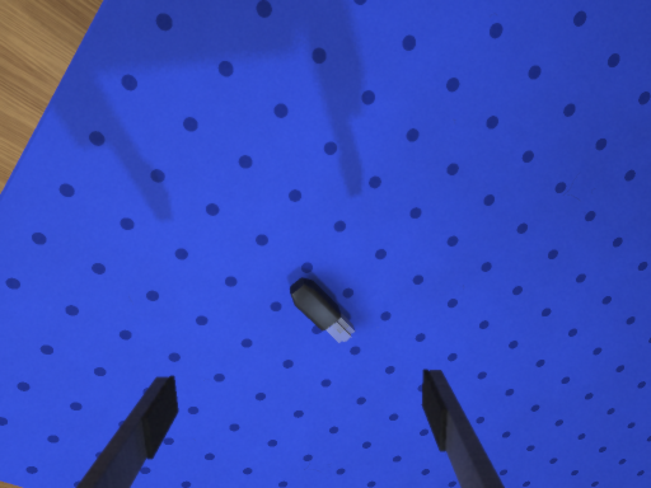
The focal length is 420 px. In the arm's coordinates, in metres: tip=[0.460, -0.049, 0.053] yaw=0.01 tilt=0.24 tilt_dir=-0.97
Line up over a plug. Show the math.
Plug: at (321, 309)
Spot straight below the gripper: (284, 272)
Offset right in the image ≈ 0.017 m
Offset up in the image ≈ -0.017 m
Image right, in the arm's axes = (cos(yaw), sin(yaw)) = (cos(0.01), sin(0.01)) = (1.000, 0.010)
Image up, in the arm's axes = (-sin(yaw), cos(yaw)) = (-0.010, 1.000)
Move = offset right × image right + offset up × image up = 0.017 × (1.000, 0.010) + (-0.017) × (-0.010, 1.000) = (0.017, -0.017) m
New position = tip + move = (0.460, -0.049) + (0.017, -0.017) = (0.477, -0.066) m
Distance to move = √(0.017² + (-0.017)²) = 0.024 m
Lined up already (within 0.02 m)? 0.024 ≥ 0.02, so no
